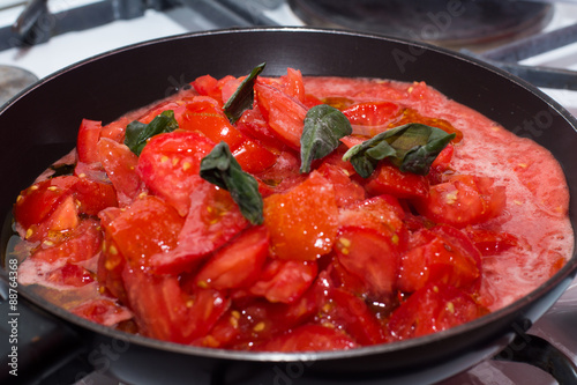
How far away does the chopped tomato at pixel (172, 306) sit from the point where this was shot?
35.1 cm
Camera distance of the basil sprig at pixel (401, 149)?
40.2 cm
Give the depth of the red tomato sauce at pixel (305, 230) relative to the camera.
36.5 cm
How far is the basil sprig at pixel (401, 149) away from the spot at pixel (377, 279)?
6.4 cm
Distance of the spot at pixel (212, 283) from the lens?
35.2 cm
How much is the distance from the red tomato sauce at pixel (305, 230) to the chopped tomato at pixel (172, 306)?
6.2 cm
